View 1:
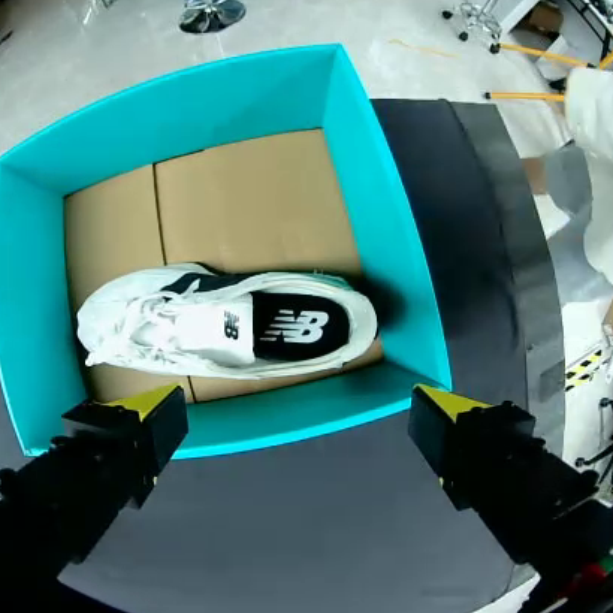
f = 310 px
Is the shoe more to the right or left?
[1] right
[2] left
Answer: [2]
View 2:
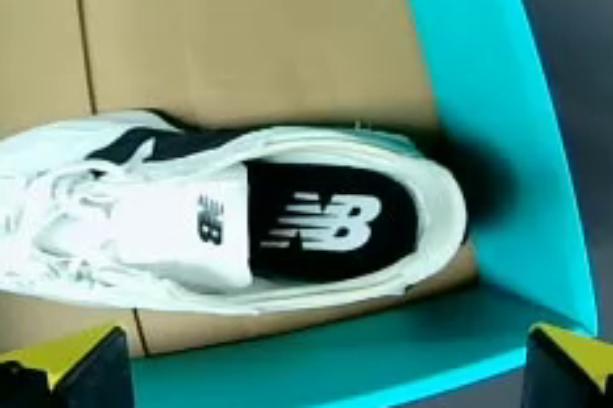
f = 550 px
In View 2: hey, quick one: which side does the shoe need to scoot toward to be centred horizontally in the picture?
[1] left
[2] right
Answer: [2]
